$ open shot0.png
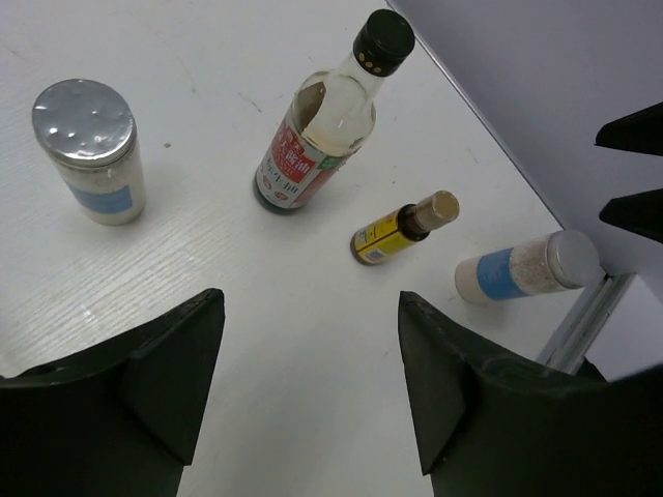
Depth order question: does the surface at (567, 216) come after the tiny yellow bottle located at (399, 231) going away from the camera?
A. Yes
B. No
A. Yes
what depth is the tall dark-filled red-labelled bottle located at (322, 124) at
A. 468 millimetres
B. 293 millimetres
B. 293 millimetres
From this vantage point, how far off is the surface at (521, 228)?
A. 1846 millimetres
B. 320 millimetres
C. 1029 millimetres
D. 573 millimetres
D. 573 millimetres
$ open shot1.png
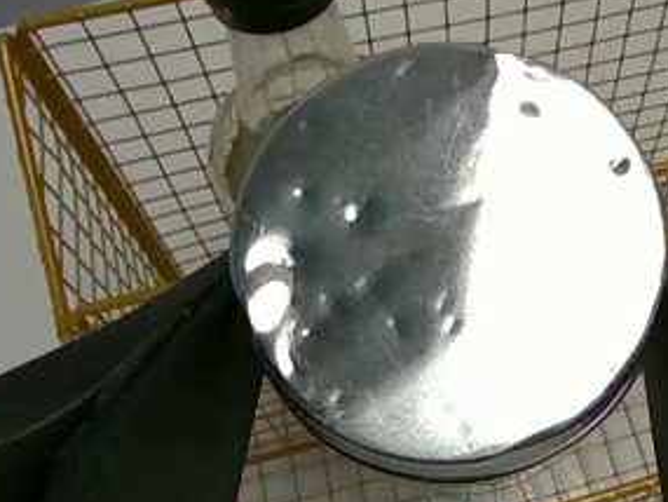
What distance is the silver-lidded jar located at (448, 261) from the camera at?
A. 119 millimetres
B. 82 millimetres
A. 119 millimetres
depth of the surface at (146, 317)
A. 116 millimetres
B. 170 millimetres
A. 116 millimetres
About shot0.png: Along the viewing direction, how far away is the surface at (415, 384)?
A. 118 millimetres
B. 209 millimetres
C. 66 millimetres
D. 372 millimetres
A. 118 millimetres
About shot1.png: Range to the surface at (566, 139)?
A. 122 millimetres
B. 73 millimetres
A. 122 millimetres
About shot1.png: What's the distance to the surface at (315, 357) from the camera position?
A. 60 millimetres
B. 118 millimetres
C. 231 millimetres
B. 118 millimetres
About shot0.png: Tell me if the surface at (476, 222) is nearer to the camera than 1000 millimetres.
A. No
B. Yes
B. Yes
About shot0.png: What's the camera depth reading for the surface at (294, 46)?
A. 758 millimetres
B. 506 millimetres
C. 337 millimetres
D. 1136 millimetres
B. 506 millimetres
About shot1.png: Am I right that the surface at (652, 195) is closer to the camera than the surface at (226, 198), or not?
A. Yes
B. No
A. Yes
